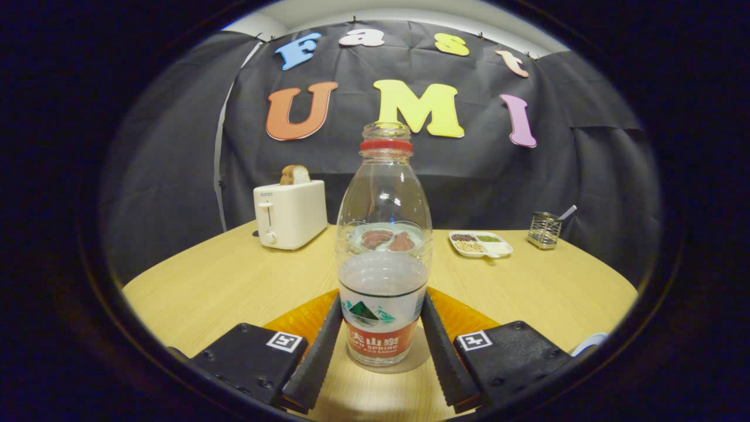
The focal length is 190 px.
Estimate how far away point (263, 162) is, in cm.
63.0
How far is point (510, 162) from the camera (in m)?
0.616
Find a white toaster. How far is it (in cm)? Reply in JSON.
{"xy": [290, 204], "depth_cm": 37.6}
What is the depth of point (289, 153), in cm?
62.5
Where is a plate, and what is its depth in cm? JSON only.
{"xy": [498, 249], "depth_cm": 38.8}
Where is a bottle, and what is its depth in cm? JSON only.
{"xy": [384, 226], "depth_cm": 9.9}
